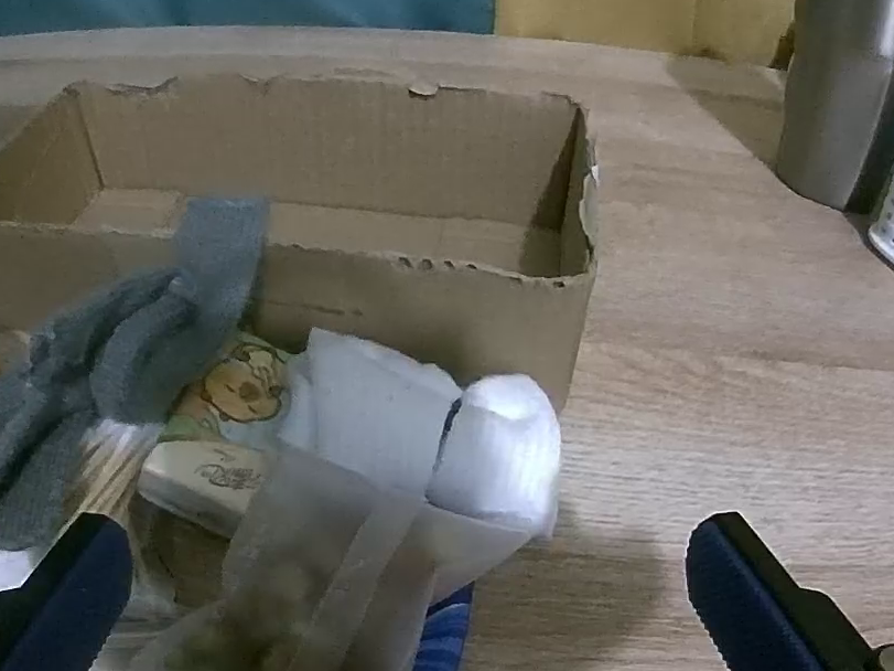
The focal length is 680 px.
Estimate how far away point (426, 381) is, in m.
0.205
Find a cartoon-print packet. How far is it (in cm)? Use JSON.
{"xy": [229, 425], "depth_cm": 20.0}
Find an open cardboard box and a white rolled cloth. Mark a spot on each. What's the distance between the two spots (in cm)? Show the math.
Open cardboard box: at (307, 269), depth ~ 20.3 cm
White rolled cloth: at (483, 446), depth ~ 19.3 cm
Gap in the image plane ~ 7.3 cm
Depth gap = 20.3 - 19.3 = 1.0 cm
Total distance = sqrt(gap in the image plane**2 + depth gap**2) = sqrt(7.3**2 + 1.0**2) = 7.4 cm
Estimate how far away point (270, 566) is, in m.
0.153
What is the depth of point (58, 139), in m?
0.299
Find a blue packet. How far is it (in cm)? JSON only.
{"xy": [441, 656], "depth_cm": 16.1}
